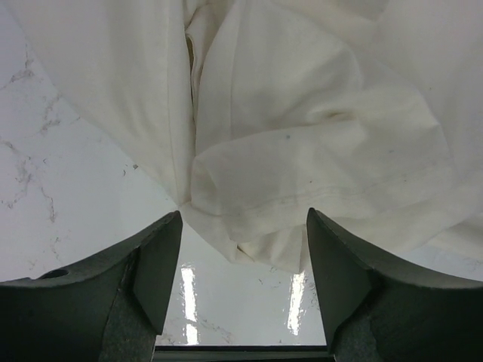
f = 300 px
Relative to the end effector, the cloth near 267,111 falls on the right.
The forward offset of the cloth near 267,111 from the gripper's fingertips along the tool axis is 7 cm.
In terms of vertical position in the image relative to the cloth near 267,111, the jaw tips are further down.
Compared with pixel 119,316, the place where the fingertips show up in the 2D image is higher.
